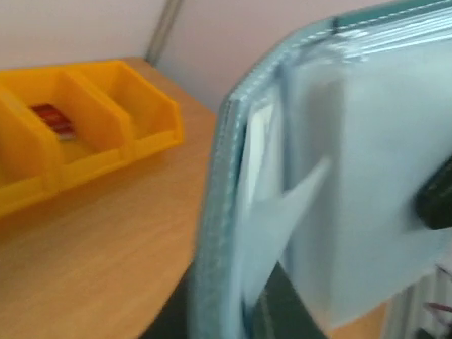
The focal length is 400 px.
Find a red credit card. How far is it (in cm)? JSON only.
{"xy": [47, 112], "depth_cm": 58.0}
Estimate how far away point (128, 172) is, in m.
0.584
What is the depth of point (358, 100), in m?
0.091
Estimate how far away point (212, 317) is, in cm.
6.3
